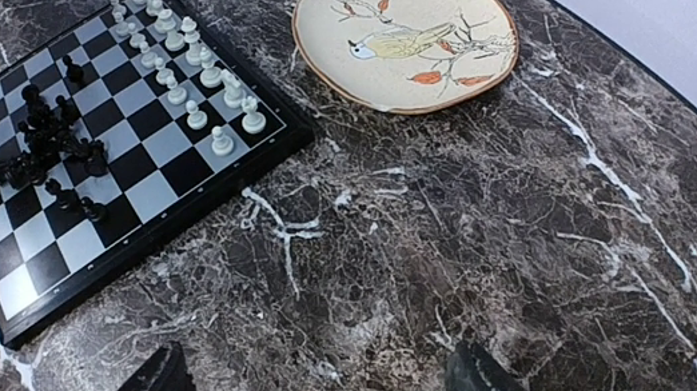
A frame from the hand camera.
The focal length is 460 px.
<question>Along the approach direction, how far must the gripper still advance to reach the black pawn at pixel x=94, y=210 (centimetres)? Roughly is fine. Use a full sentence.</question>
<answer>Ignoring sideways offset, the black pawn at pixel x=94, y=210 is ahead of the fingertips along the tool axis by 18 centimetres.</answer>
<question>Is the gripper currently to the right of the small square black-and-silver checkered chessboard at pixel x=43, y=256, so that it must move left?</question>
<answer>yes</answer>
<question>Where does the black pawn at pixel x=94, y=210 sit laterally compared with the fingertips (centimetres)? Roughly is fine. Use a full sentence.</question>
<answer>Measured sideways from the fingers, the position of the black pawn at pixel x=94, y=210 is 16 centimetres to the left.</answer>
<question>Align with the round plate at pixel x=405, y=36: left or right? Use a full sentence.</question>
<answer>The round plate is positioned to the gripper's right.</answer>
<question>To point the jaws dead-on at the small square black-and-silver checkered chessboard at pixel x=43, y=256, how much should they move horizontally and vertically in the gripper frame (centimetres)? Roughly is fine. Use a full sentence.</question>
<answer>The in-plane displacement from the gripper axis to the small square black-and-silver checkered chessboard at pixel x=43, y=256 amounts to 20 centimetres to the left and 12 centimetres down.</answer>
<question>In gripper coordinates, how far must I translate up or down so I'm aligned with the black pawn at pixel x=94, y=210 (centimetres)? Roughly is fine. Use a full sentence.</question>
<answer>The up/down offset of the black pawn at pixel x=94, y=210 from the tool axis, in the gripper frame, is 9 centimetres down.</answer>
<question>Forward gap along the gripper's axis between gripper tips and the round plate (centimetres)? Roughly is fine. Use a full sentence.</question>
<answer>Along the gripper's pointing direction, the round plate lies ahead of the fingertips by 34 centimetres.</answer>
